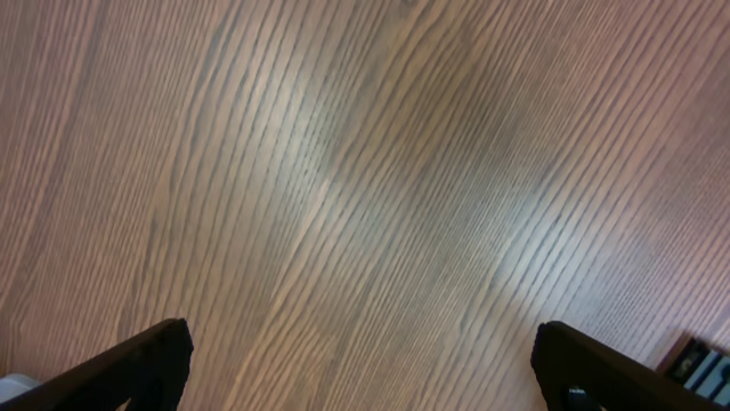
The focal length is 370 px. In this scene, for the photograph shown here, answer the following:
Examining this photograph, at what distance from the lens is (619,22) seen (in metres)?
0.278

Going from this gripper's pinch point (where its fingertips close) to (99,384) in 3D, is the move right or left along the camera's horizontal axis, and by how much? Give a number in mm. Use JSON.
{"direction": "left", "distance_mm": 45}

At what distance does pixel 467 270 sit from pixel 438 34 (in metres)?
0.195

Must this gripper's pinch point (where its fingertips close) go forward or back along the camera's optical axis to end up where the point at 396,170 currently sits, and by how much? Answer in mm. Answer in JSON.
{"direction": "forward", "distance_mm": 211}

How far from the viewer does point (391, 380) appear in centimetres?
35.4

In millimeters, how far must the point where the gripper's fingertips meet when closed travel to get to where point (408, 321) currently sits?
258

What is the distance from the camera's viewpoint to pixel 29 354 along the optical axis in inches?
13.77

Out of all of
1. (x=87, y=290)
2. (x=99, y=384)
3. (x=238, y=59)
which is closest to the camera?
(x=99, y=384)

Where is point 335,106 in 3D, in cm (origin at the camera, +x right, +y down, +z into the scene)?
(-2.0, -7.7, 29.4)

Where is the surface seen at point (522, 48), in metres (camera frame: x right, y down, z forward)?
(0.124, -0.119, 0.282)

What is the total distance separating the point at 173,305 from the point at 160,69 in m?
0.205

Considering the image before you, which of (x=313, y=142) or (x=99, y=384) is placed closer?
(x=99, y=384)

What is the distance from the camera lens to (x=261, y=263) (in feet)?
1.069

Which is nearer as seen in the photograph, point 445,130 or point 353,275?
point 445,130

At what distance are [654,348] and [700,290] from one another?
0.067 meters

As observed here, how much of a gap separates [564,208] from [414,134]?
143 mm

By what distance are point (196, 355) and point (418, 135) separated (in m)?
0.288

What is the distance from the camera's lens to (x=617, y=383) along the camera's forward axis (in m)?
0.065

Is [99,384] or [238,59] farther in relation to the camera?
[238,59]

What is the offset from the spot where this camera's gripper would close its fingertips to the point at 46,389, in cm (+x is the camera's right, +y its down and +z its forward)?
(-5.0, -0.5, -3.6)

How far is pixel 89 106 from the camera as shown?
11.58 inches

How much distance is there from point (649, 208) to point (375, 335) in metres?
0.262

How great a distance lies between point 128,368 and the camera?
2.77 inches

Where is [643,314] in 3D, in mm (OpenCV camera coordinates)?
(258, 101, 335)

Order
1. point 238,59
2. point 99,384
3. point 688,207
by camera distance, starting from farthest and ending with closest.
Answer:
1. point 688,207
2. point 238,59
3. point 99,384

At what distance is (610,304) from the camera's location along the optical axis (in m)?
0.333

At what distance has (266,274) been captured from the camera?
328 millimetres
